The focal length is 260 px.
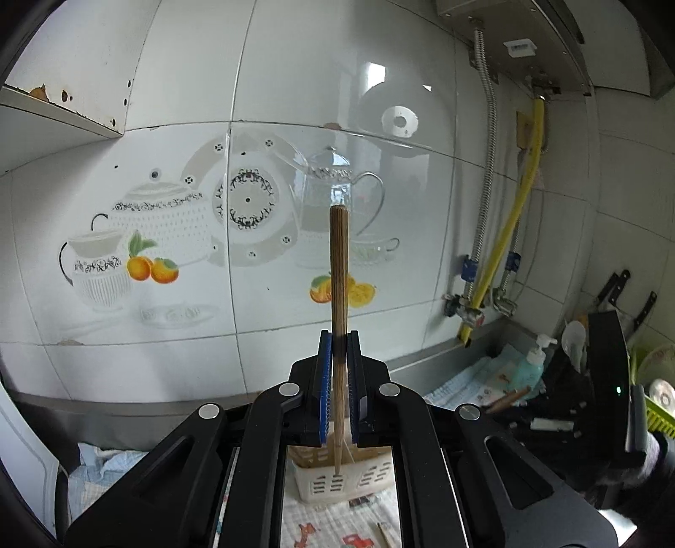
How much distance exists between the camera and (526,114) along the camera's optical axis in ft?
1.362

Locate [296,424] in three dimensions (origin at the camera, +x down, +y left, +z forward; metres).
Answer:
(0.046, 0.013, 0.069)

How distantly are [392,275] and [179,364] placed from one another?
0.332 metres

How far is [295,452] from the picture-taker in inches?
8.53

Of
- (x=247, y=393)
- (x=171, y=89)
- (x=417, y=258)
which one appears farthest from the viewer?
(x=417, y=258)

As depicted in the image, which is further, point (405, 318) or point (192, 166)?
point (405, 318)

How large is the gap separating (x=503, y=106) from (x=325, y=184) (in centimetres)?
44.1

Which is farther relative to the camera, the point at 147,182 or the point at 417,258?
the point at 417,258

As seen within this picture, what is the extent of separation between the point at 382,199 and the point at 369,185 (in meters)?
0.028

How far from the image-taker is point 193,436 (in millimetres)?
53

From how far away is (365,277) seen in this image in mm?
364

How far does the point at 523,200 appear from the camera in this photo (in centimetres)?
36.0

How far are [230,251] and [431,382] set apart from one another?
470 millimetres

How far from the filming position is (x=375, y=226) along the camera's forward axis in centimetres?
34.2

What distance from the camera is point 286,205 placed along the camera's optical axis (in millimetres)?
282

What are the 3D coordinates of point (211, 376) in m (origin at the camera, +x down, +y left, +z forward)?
(0.144, 0.178, 0.308)

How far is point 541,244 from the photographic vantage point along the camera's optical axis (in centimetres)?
49.9

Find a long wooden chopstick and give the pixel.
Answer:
[338, 269]

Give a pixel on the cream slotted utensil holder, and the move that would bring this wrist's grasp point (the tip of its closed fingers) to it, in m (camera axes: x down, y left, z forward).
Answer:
[338,481], offset (0.217, 0.003, 0.109)
